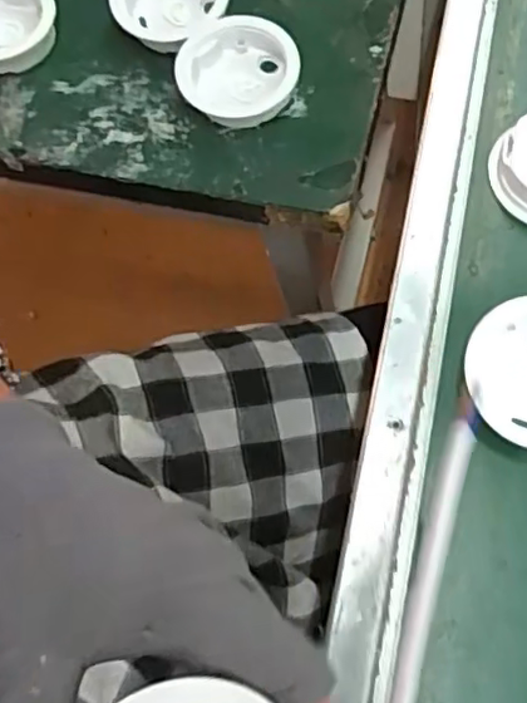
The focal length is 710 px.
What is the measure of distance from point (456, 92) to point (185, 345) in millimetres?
275

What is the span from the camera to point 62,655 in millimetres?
217

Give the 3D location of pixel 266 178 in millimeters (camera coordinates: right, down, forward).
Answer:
(5, -106, 436)

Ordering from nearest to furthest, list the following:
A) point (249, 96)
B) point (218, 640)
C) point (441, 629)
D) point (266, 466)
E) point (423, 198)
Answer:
point (218, 640) → point (441, 629) → point (423, 198) → point (249, 96) → point (266, 466)

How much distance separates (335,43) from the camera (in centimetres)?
46.6

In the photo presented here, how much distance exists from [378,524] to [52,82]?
0.352m

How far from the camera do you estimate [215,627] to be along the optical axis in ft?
0.715

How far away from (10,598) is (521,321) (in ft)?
0.808

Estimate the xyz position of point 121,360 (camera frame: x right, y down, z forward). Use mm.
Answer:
(-91, 5, 521)

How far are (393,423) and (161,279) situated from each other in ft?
3.319

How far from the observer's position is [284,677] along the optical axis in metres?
0.215

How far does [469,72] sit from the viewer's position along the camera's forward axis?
41.1 centimetres

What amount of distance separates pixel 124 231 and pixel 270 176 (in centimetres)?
89.8

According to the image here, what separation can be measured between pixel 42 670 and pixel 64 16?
0.416 m

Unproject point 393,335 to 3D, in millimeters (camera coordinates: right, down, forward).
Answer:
(67, -8, 353)

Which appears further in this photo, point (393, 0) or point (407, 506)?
point (393, 0)

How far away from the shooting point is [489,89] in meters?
0.406

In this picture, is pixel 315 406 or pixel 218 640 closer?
pixel 218 640

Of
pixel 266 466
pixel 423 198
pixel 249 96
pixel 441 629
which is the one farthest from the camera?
pixel 266 466

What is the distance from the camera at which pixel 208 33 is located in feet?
1.485

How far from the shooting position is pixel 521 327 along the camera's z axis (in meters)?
0.344

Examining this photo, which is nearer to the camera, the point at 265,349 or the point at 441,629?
the point at 441,629

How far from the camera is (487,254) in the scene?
0.372 meters
